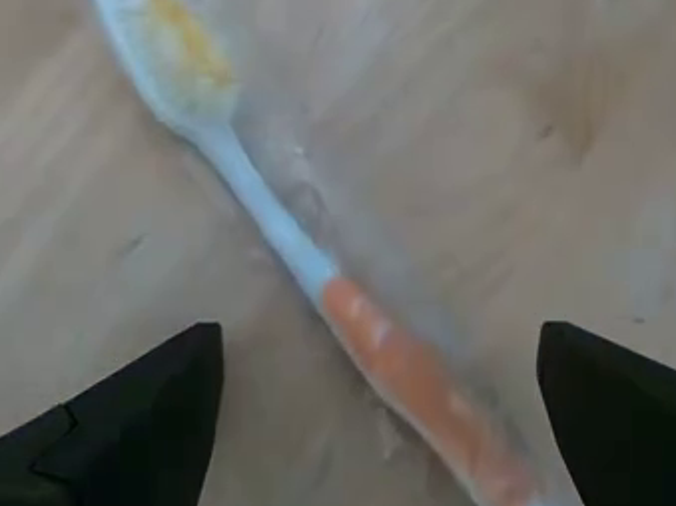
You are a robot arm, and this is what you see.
Out of the point at 0,206 and the point at 453,108, which one is the farther away?
=> the point at 453,108
If I'm looking through this camera, how far away is the orange-and-white toothbrush at 270,226, in centimetres?
=> approximately 11.6 centimeters
How far into the scene is the point at 140,238, counting from the camera, in centimetres?
=> approximately 11.2 centimeters
depth of the point at 493,94
[centimetres]
=> approximately 13.1 centimeters
